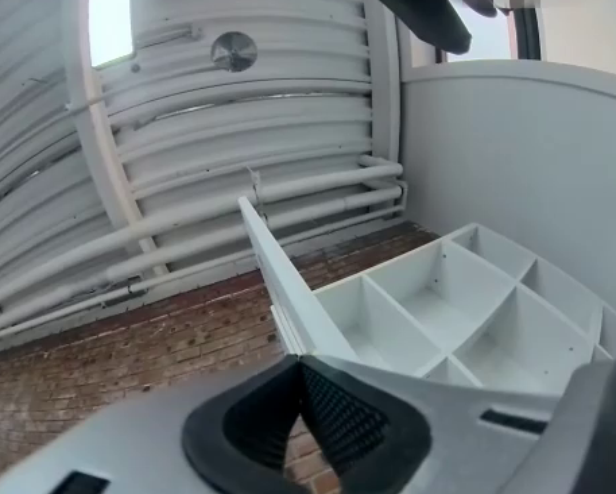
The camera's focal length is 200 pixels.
Input: I'd like the distance from the camera to the spot at pixel [250, 263].
Output: approximately 1.20 metres
Input: Of the spot at pixel [247, 91] and the spot at pixel [417, 126], which lies nearer to the camera?
Output: the spot at pixel [247, 91]
Input: What depth would a depth sensor at the camera report for the spot at pixel [322, 271]?
Output: approximately 1.14 metres
